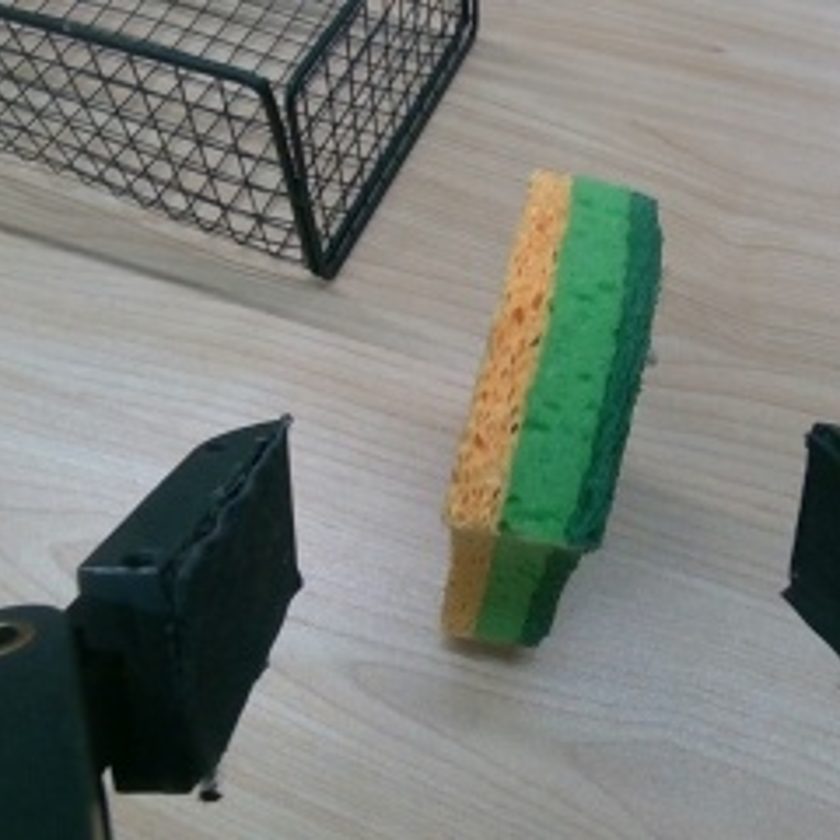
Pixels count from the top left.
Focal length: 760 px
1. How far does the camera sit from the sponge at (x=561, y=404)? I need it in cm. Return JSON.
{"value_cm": 12.2}
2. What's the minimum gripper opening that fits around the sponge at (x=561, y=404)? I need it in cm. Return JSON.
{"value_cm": 2.6}
